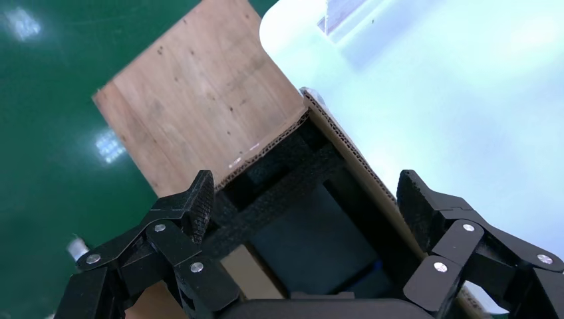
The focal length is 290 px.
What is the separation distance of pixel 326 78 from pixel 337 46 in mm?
45

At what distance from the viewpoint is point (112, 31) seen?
0.412 meters

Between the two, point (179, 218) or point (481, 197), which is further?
point (481, 197)

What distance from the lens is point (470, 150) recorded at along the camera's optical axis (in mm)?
413

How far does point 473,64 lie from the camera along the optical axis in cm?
39.7

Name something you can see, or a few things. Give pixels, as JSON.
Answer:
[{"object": "foam", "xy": [279, 193]}]

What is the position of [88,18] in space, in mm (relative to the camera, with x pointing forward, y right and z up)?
(413, -280, 209)

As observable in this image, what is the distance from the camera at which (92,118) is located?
427 mm

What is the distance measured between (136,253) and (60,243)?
0.473m

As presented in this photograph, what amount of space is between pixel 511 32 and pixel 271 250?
457 mm

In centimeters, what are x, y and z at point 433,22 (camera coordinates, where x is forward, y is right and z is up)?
(39.1, 20.6, 19.2)

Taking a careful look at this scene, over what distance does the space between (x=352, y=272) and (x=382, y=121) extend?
0.236 m

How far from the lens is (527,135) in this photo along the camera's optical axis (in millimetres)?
409

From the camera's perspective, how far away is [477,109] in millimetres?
405

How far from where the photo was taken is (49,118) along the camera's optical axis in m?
0.429

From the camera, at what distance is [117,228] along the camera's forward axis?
446 millimetres
